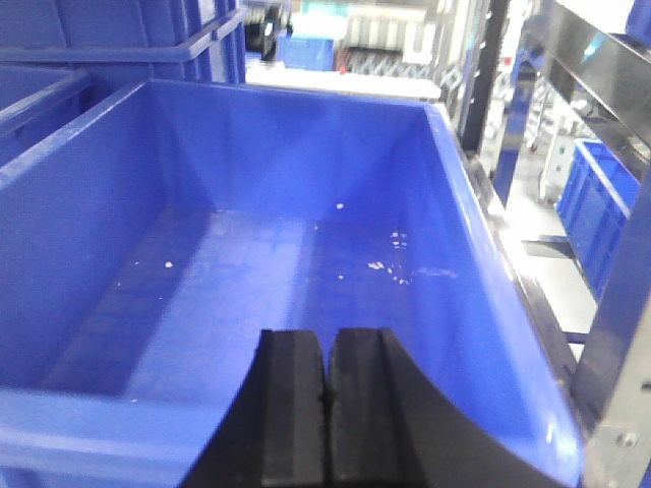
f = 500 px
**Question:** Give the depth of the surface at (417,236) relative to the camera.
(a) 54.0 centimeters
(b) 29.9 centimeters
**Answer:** (a) 54.0 centimeters

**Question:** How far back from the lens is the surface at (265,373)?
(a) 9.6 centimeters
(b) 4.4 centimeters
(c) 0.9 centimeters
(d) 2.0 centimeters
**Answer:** (a) 9.6 centimeters

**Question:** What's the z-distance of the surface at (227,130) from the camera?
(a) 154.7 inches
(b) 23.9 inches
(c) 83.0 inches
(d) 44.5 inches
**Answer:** (b) 23.9 inches

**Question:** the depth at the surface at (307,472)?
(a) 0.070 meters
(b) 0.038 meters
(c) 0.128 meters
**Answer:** (a) 0.070 meters

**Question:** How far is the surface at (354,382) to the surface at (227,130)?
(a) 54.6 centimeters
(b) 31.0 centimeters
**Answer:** (a) 54.6 centimeters

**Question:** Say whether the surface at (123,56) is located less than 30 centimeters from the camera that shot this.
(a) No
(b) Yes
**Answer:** (a) No

